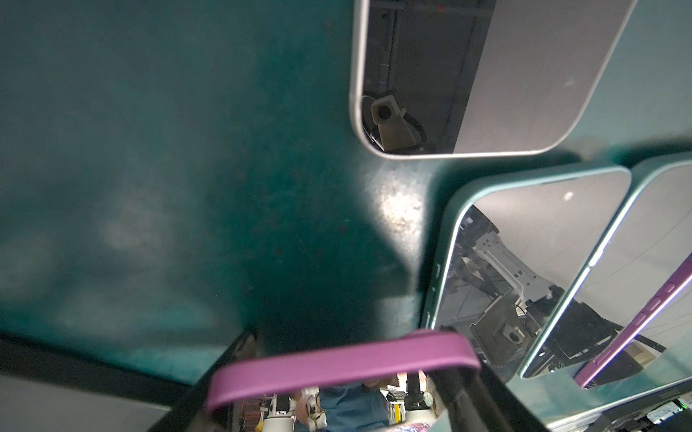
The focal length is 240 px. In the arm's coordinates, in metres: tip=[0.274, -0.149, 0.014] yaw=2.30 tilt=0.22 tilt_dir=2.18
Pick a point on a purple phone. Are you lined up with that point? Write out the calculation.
Purple phone: pixel (337, 359)
Spot straight below the gripper: (334, 323)
Offset right in the image ≈ -0.005 m
Offset up in the image ≈ 0.030 m (measured in the arm's xy plane; from this camera angle, the point appears below the landing spot)
Image right, in the arm's axes = (cos(yaw), sin(yaw)) = (cos(2.30), sin(2.30)) = (-0.666, 0.746)
Image up, in the arm's axes = (-sin(yaw), cos(yaw)) = (-0.746, -0.666)
Move = offset right × image right + offset up × image up = -0.005 × (-0.666, 0.746) + 0.030 × (-0.746, -0.666) = (-0.019, -0.024) m
Goal = tip + move = (0.274, -0.149) + (-0.019, -0.024) = (0.255, -0.173) m
Distance to move = √((-0.019)² + (-0.024)²) = 0.031 m
Lined up (within 0.02 m)? 0.031 ≥ 0.02, so no
